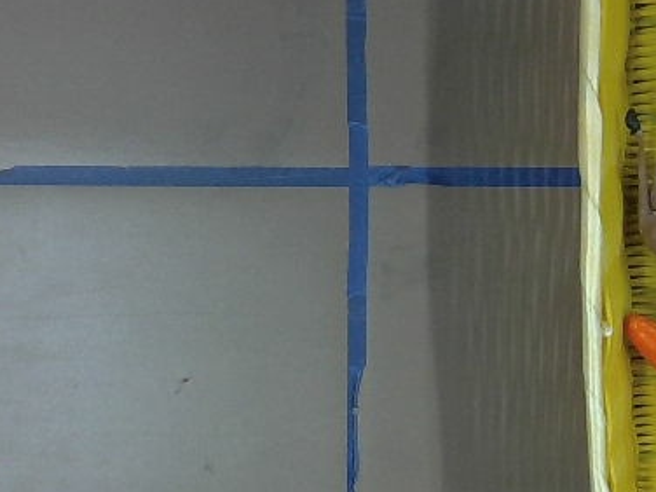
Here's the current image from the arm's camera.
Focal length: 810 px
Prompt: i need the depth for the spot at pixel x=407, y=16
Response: Approx. 39.9 cm

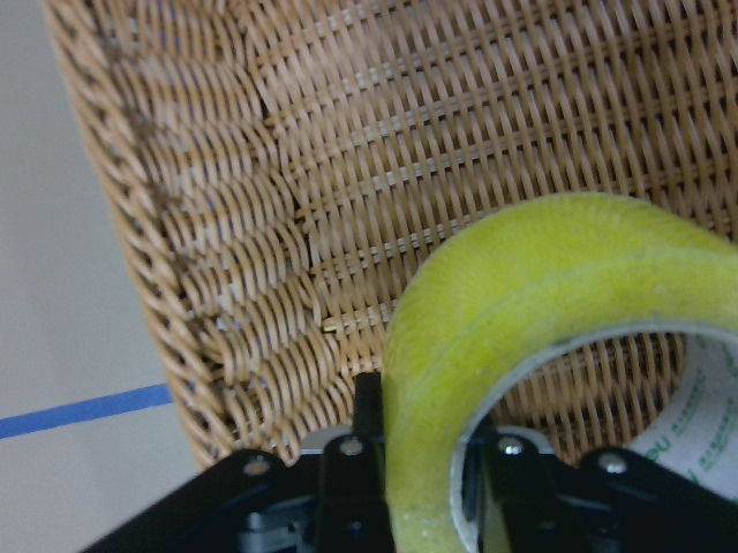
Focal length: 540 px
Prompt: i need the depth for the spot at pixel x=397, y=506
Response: Approx. 12.5 cm

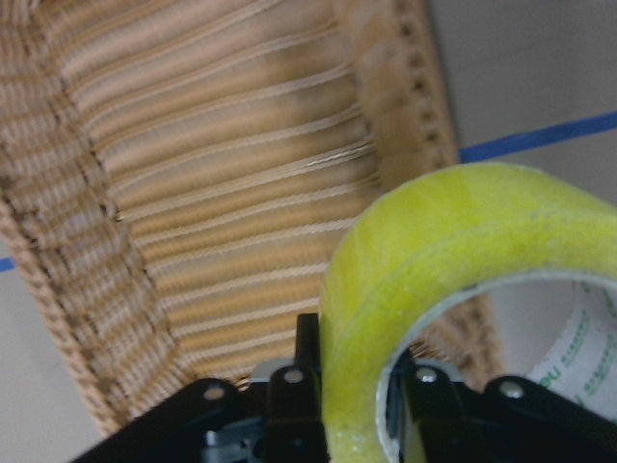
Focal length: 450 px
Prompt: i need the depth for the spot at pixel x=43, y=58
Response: Approx. 27.1 cm

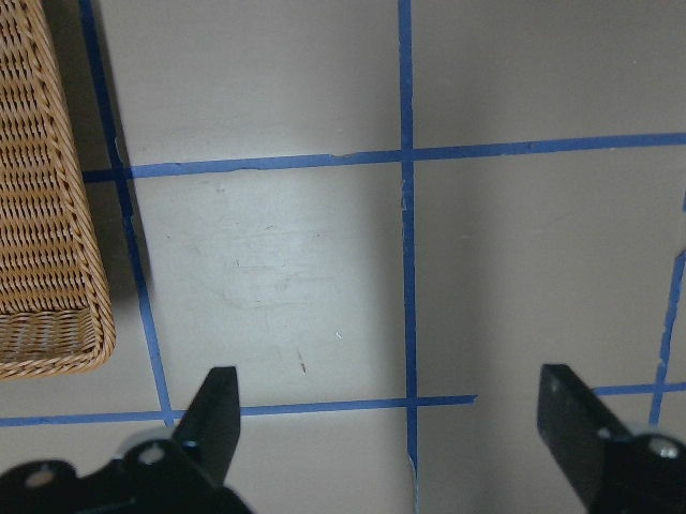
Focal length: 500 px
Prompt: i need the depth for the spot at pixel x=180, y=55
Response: Approx. 38.1 cm

